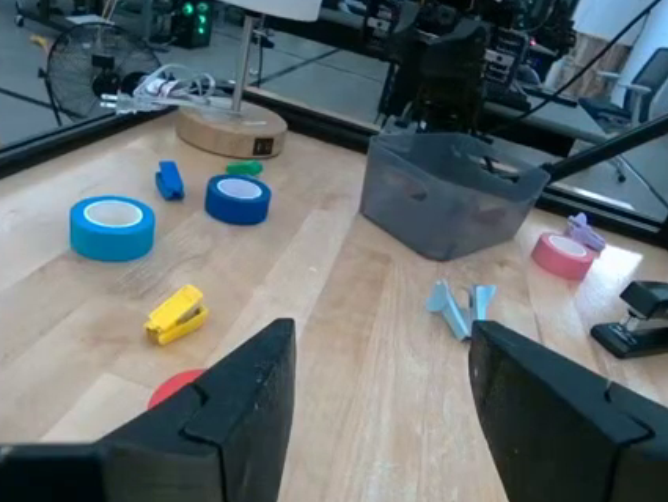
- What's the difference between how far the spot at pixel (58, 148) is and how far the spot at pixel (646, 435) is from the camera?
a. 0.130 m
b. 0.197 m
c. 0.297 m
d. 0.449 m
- d. 0.449 m
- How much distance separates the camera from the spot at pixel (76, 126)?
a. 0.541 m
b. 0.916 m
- a. 0.541 m
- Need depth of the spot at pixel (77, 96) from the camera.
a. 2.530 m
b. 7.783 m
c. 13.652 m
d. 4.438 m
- a. 2.530 m
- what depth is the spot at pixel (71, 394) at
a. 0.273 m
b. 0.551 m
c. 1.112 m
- a. 0.273 m
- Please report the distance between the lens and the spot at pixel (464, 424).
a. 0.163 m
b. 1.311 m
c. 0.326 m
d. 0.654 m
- c. 0.326 m
